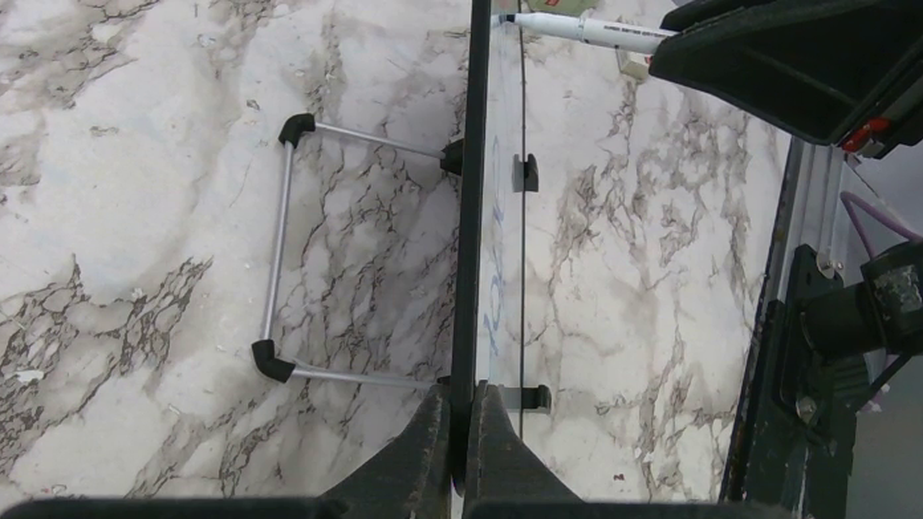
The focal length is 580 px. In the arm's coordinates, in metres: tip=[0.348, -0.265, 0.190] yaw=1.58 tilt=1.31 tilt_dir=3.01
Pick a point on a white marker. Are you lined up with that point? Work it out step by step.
White marker: pixel (594, 32)
Spot straight below the gripper: (314, 481)
Gap right in the image ≈ 0.058 m
Gap up in the image ≈ 0.165 m
Image right, in the arm's axes = (cos(yaw), sin(yaw)) = (cos(1.58), sin(1.58)) = (-0.009, 1.000)
Image up, in the arm's axes = (-sin(yaw), cos(yaw)) = (-1.000, -0.009)
Move = gap right × image right + gap up × image up = 0.058 × (-0.009, 1.000) + 0.165 × (-1.000, -0.009) = (-0.166, 0.057) m
Goal = tip + move = (0.348, -0.265) + (-0.166, 0.057) = (0.182, -0.208) m
Distance to move = √((-0.166)² + 0.057²) = 0.176 m
Lined up (within 0.02 m)? 0.176 ≥ 0.02, so no
